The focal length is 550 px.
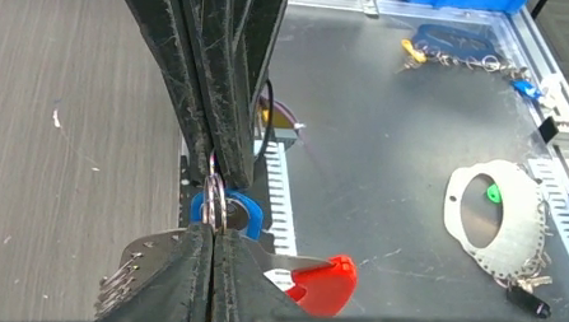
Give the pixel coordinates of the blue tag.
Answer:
[243,218]

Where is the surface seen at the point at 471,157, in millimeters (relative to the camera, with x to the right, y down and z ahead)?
(243, -5, 758)

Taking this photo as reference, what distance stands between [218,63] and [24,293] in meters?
0.46

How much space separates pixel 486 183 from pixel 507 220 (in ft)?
0.18

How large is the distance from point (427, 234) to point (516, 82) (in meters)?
0.35

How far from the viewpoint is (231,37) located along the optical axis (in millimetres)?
146

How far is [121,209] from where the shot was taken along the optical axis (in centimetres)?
58.8

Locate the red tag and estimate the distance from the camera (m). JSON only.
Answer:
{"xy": [325, 284], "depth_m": 0.185}

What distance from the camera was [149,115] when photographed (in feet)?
2.23

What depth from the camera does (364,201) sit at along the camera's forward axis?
672 mm

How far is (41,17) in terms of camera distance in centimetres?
73.8

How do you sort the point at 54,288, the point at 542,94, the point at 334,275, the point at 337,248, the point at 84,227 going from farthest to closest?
the point at 542,94 → the point at 337,248 → the point at 84,227 → the point at 54,288 → the point at 334,275

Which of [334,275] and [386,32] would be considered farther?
[386,32]

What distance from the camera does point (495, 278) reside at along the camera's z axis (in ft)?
2.12

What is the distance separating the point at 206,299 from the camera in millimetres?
92

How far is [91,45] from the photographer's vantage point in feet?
2.39

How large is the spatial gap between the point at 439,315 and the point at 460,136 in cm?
27.3

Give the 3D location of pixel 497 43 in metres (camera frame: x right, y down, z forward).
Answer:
(0.338, -0.188, 0.931)

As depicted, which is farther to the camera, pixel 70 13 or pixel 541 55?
pixel 541 55
